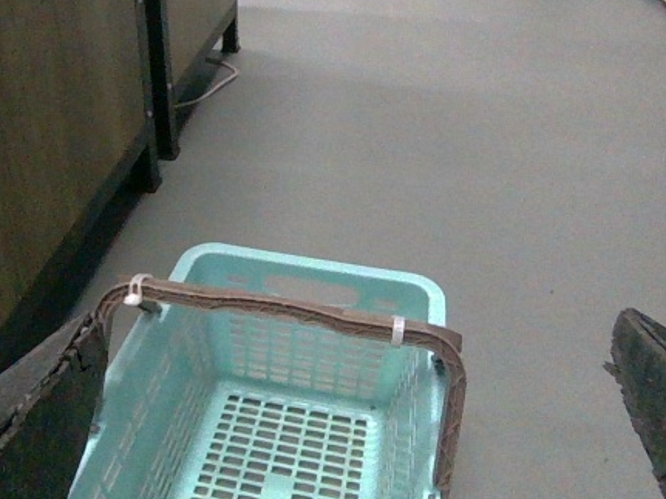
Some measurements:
* **depth to pixel (139, 166):** 1068 millimeters.
* **pixel (201, 346)–pixel (139, 166) distance:** 483 millimeters.
* **depth reading for pixel (274, 427):** 734 millimeters.
* **range to pixel (132, 62):** 951 millimeters.
* **pixel (115, 414) depth estimate:** 500 millimeters.
* **pixel (201, 346) z-depth:** 709 millimeters.
